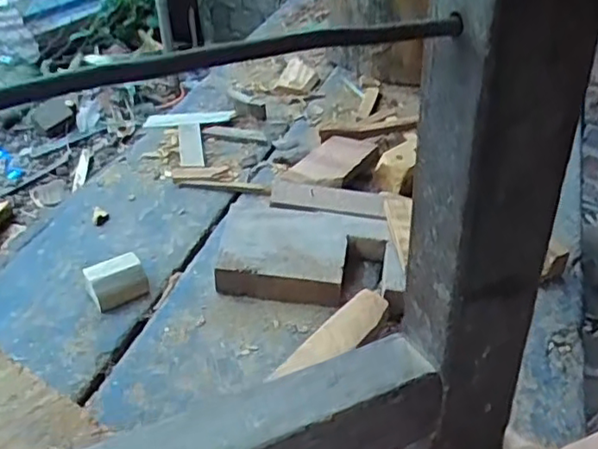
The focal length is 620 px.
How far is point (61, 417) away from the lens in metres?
0.38

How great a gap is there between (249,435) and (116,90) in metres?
2.09

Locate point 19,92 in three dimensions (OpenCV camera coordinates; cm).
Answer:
(-92.3, -43.4, 206.1)

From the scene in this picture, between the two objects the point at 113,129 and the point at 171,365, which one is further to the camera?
the point at 113,129

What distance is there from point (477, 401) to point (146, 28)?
2350mm

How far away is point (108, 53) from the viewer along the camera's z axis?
220.8cm

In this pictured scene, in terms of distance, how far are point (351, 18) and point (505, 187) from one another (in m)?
1.09

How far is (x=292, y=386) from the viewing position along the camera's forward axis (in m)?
0.18

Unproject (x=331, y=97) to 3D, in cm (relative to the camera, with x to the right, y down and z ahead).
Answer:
(5.9, -22.7, 111.4)

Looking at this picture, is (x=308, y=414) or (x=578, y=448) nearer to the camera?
(x=308, y=414)

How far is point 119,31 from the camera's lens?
2184 millimetres

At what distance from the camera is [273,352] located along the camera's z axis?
636 millimetres

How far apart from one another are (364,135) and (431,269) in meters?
0.81

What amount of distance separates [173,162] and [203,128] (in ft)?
0.37

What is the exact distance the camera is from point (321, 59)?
1252mm

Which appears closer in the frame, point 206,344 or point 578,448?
point 578,448

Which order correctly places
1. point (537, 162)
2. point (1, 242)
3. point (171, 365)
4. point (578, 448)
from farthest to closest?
point (1, 242) > point (171, 365) > point (578, 448) > point (537, 162)

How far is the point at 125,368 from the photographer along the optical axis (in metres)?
0.62

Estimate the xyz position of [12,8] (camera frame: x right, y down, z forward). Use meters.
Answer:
(-0.926, -0.698, 2.018)

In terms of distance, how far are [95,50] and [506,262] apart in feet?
7.32

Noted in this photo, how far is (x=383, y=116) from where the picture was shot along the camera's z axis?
104.8cm

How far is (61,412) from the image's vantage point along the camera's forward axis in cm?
38.3

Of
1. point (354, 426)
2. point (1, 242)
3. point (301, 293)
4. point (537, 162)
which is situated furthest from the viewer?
point (1, 242)
